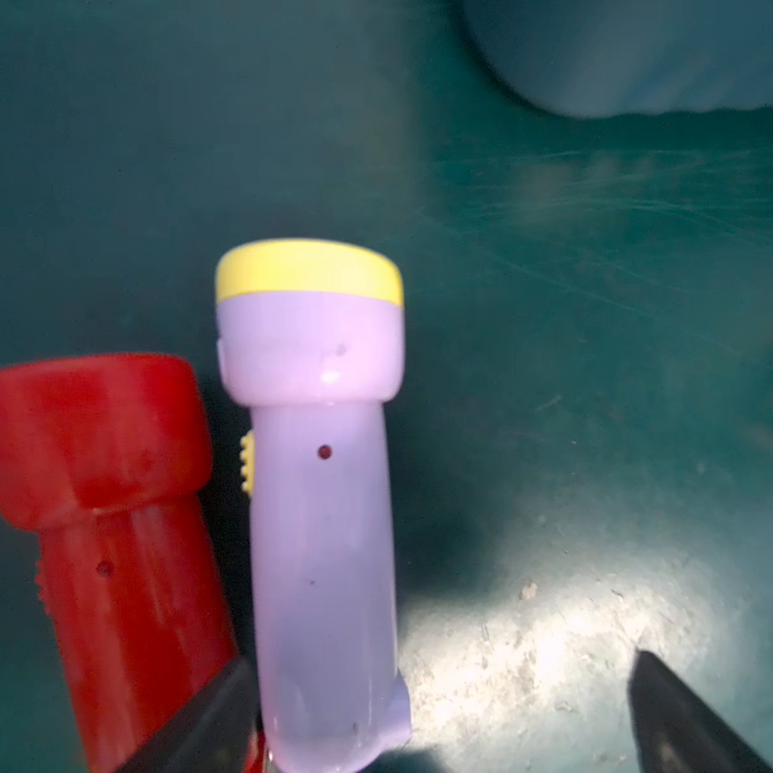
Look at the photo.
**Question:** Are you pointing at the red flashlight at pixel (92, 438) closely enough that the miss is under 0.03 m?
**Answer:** no

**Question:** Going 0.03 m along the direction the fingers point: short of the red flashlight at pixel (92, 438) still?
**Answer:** no

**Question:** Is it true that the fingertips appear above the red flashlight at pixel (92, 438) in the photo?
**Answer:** no

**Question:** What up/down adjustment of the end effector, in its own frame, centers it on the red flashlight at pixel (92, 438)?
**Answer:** up 0.039 m

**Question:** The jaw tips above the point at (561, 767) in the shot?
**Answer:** yes

